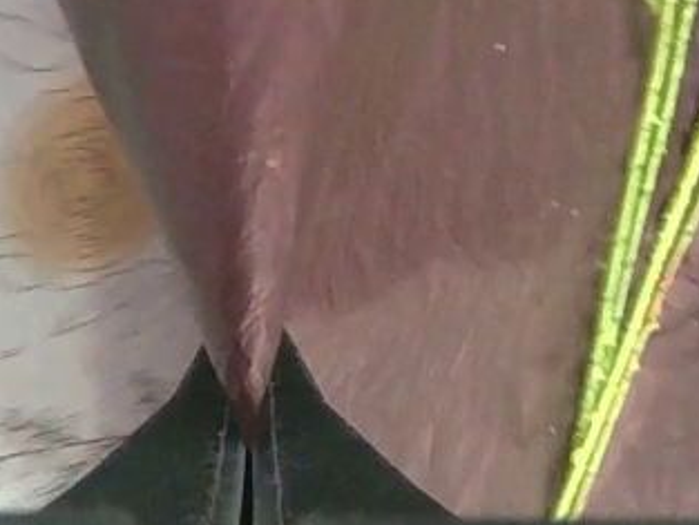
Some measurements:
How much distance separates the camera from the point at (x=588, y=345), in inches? 12.7
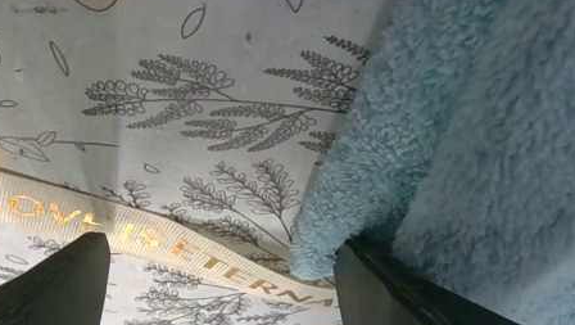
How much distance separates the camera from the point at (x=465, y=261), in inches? 4.7
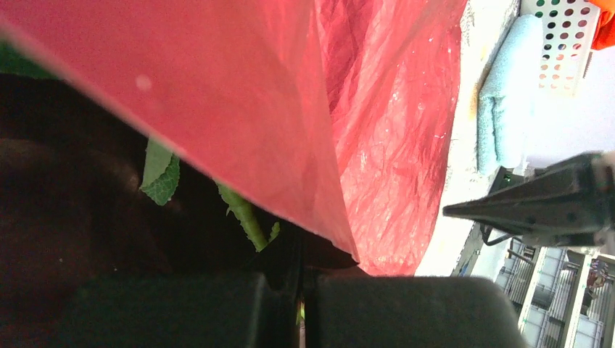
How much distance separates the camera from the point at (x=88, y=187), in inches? 3.5
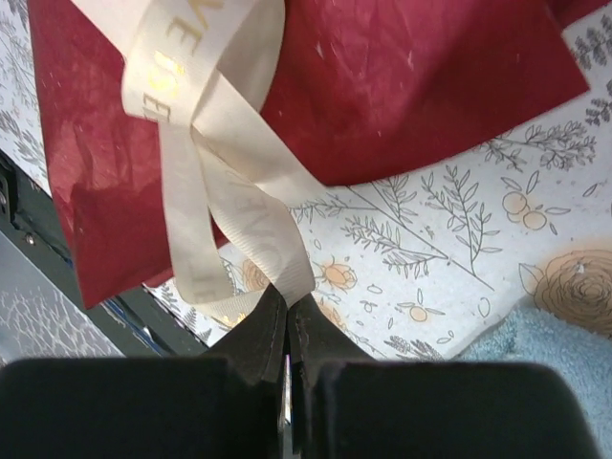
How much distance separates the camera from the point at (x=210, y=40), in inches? 4.6
